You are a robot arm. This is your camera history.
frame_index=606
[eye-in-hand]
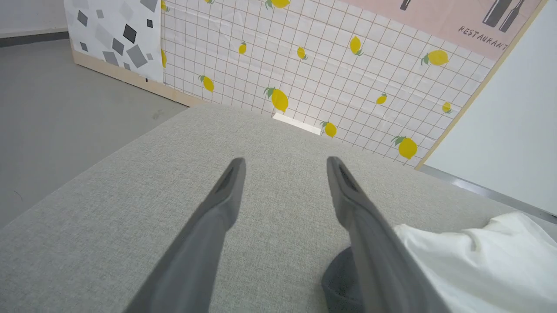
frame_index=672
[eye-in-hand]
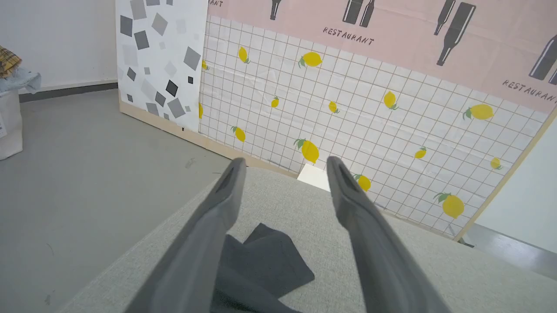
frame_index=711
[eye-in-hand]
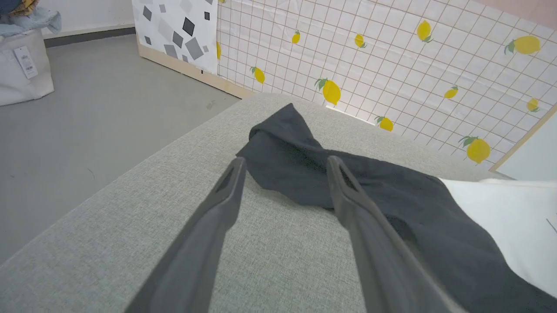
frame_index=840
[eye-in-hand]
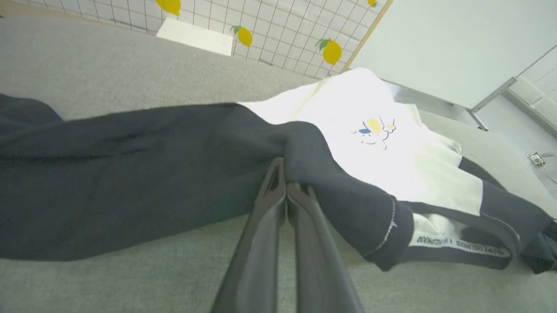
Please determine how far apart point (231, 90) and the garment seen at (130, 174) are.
About 148 mm.

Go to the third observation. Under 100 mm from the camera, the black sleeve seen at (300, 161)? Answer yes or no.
No.

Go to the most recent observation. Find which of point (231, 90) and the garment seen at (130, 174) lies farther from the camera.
Point (231, 90).

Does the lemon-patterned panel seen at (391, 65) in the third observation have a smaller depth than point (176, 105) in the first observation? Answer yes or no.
Yes.

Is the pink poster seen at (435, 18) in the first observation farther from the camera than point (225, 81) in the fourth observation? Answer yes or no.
Yes.

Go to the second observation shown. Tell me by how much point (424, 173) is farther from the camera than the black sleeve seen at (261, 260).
About 538 mm.

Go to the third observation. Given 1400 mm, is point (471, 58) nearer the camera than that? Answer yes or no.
Yes.

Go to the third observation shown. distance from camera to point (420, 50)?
About 698 mm.

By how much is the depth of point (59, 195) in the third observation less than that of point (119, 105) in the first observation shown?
400 mm.

